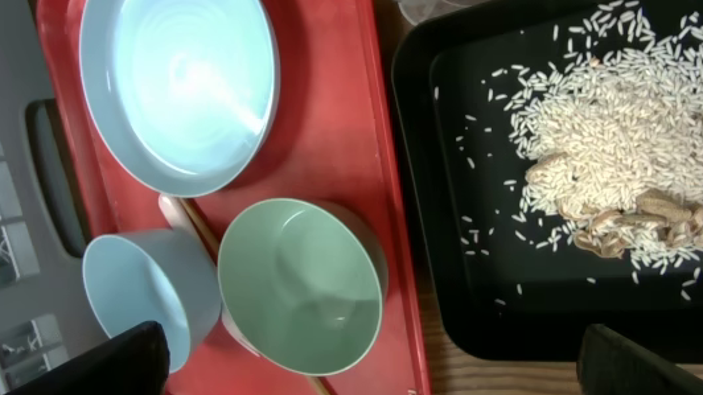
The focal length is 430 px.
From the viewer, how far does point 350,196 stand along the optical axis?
0.969 feet

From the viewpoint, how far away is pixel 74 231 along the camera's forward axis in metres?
0.410

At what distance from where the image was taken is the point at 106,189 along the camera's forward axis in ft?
1.312

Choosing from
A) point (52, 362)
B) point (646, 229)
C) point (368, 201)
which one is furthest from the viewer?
point (52, 362)

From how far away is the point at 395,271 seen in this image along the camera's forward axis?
290 millimetres

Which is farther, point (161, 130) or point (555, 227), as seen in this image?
point (161, 130)

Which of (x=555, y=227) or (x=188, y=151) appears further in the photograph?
(x=188, y=151)

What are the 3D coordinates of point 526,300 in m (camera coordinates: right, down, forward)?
(0.108, 0.063, 0.259)

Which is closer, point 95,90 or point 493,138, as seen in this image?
point 493,138

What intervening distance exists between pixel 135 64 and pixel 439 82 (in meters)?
0.247

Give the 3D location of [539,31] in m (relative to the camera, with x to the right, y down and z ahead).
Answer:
(0.102, -0.090, 0.223)

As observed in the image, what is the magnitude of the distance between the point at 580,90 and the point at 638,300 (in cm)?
12.2

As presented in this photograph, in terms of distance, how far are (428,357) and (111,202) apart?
1.019 feet

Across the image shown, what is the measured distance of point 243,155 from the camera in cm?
31.3

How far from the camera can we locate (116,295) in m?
0.382

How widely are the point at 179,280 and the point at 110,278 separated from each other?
97 mm

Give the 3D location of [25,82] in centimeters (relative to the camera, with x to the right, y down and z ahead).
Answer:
(-28.6, -10.2, 38.7)

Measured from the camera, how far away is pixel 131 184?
38.5 centimetres

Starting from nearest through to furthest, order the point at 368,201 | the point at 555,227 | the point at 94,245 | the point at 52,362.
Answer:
the point at 555,227
the point at 368,201
the point at 94,245
the point at 52,362

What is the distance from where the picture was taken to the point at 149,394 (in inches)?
3.58

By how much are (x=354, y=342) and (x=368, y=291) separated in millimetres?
36

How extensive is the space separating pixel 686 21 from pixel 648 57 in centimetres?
2.2

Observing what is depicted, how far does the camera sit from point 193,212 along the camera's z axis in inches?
13.98
